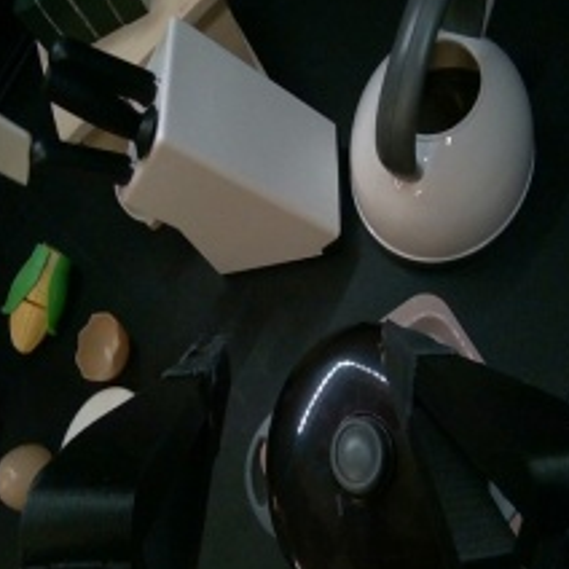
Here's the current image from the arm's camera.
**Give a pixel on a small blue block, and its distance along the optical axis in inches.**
I don't see the small blue block anywhere in the frame.

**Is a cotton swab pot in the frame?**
No.

**Where in the image can you see a black pot?**
(344, 481)

**How far away from the viewer does the white knife block @ (242, 146) sit?**
10.2 in.

